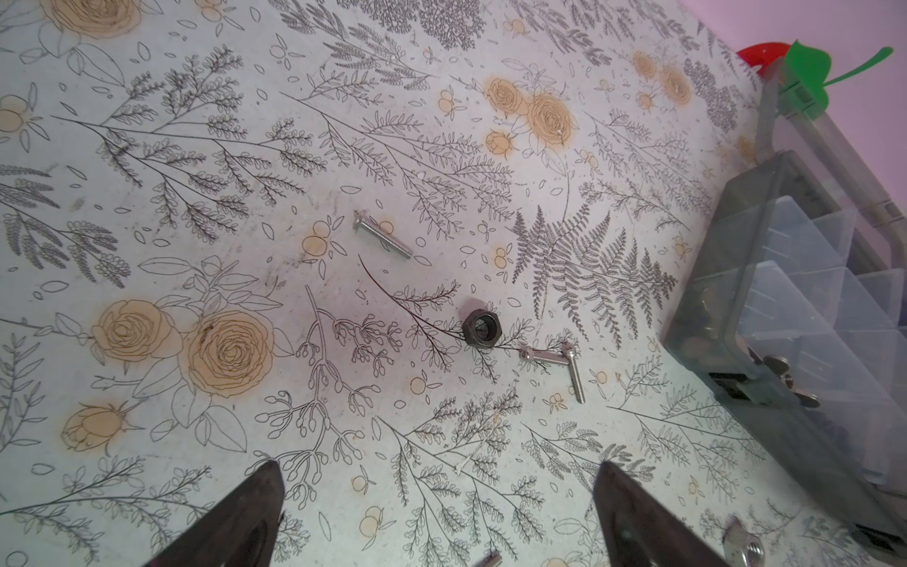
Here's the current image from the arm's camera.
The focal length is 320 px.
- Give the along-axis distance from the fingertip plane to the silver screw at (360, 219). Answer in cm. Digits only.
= 12.3
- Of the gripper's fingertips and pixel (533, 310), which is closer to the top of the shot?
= Pixel (533, 310)
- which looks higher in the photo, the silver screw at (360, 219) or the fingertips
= The silver screw at (360, 219)
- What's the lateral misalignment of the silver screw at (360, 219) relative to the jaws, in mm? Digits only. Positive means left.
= 49
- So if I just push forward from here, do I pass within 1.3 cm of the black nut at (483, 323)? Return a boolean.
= False
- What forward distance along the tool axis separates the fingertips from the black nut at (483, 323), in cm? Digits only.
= 10.9
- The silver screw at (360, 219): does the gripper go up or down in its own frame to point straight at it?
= up
